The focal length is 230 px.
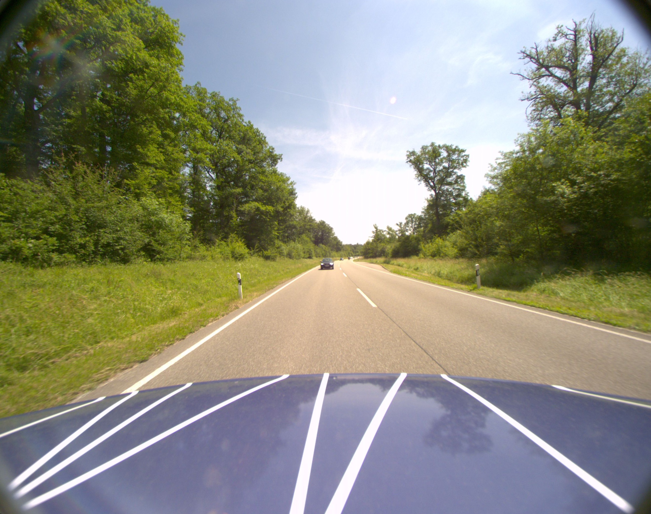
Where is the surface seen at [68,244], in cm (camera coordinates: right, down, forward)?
(-1095, -64, 968)

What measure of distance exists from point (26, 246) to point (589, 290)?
18.8 m

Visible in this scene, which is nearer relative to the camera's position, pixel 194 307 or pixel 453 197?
pixel 194 307

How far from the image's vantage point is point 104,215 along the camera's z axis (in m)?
9.92

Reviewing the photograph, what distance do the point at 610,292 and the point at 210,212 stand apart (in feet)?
134

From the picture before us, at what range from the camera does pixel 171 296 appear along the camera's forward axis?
9.56 m

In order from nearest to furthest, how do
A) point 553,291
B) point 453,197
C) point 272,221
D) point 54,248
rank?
point 553,291 → point 54,248 → point 272,221 → point 453,197

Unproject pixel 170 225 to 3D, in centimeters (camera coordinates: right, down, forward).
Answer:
(-1023, -227, 1500)

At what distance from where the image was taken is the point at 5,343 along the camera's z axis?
408 centimetres

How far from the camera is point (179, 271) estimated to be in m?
13.7

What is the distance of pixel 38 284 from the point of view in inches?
261

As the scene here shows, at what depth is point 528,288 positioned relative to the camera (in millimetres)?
10196

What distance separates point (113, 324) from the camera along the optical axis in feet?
20.1

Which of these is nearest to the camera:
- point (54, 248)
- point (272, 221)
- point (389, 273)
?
point (54, 248)

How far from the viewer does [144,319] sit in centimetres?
640

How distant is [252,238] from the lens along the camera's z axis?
37.3 metres

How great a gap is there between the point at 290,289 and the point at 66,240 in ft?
30.8

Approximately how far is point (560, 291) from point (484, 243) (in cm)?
1703

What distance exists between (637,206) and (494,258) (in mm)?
8720

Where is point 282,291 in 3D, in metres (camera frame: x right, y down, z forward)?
(-2.24, 1.64, 11.70)

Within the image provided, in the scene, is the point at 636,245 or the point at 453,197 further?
the point at 453,197

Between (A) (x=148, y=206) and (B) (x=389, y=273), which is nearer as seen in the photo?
(A) (x=148, y=206)

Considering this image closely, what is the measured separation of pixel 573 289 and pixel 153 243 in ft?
65.5
